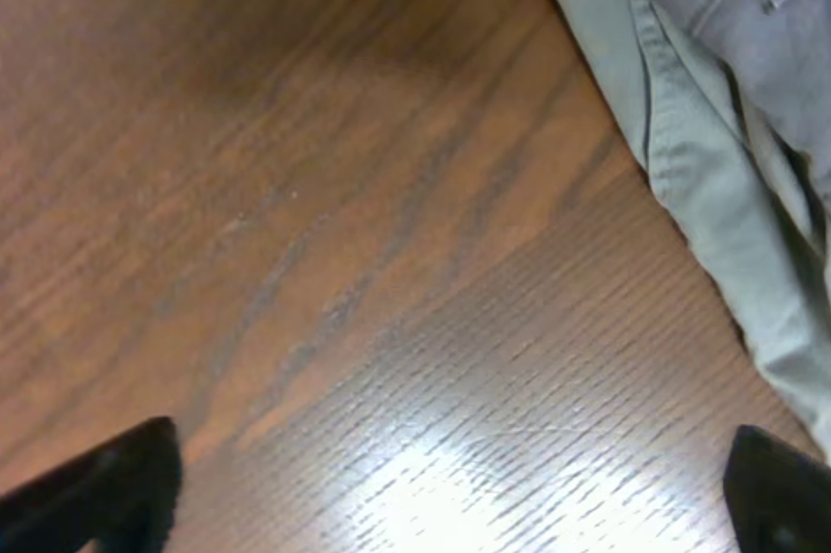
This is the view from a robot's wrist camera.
* **end effector advance needed to reach the clothes located at (812, 103) (inches):** 3
* **the clothes located at (812, 103) up/down from approach axis (gripper frame) (inches; use signs: + is down):** -2
* **the clothes located at (812, 103) horizontal side vs hand:** right
